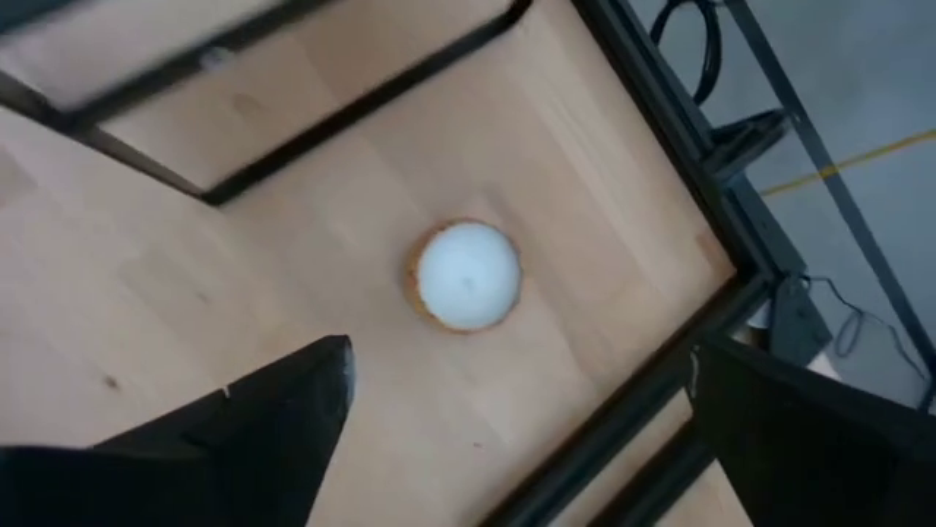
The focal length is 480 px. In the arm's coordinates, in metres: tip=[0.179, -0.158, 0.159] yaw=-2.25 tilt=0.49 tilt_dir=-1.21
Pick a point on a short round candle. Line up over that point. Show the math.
Short round candle: at (465, 275)
Spot straight below the gripper: (414, 315)
Error right in the picture ~ 0.022 m
Error up in the picture ~ 0.023 m
Picture right, in the arm's axes = (cos(yaw), sin(yaw)) = (cos(-2.25), sin(-2.25)) = (-0.628, -0.778)
Picture up, in the arm's axes = (-sin(yaw), cos(yaw)) = (0.778, -0.628)
Move = error right * picture right + error up * picture up = 0.022 * (-0.628, -0.778) + 0.023 * (0.778, -0.628) = (0.004, -0.032) m
New position = tip + move = (0.179, -0.158) + (0.004, -0.032) = (0.183, -0.190) m
Length of the move = sqrt(0.004**2 + (-0.032)**2) = 0.032 m
Lined up already (within 0.02 m)? 0.032 >= 0.02, so no
